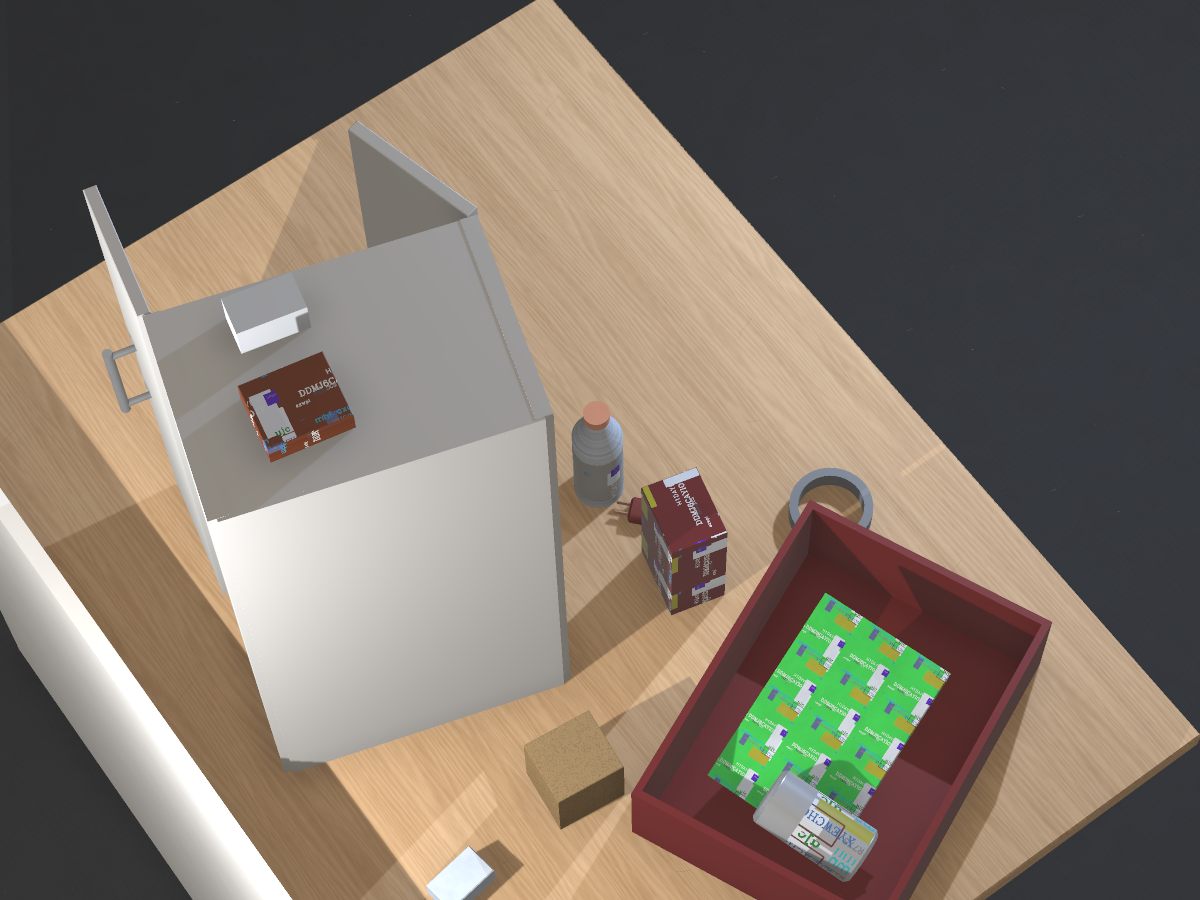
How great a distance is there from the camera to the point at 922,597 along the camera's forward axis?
3.354 meters

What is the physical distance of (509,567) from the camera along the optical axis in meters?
3.036

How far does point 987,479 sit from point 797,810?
1315 mm

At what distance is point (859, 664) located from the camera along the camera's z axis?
3.232 m

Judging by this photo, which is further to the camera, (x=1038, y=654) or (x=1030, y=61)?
(x=1030, y=61)

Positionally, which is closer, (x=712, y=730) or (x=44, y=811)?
(x=712, y=730)

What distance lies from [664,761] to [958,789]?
0.315 meters

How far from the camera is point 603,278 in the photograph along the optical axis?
141.49 inches

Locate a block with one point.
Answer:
(266, 312)

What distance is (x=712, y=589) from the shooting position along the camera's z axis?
3.373 m

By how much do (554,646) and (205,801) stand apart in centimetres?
41.2

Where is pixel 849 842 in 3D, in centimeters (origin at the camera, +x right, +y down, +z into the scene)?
(26.4, 41.5, 315.0)

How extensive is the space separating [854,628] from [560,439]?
0.461 metres

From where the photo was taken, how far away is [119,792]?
4152 millimetres

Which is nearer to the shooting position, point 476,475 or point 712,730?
point 476,475

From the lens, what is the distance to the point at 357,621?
119.10 inches

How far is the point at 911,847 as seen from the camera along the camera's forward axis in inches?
128.29

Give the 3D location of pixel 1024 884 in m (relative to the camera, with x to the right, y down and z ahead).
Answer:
(0.583, 0.596, 4.091)
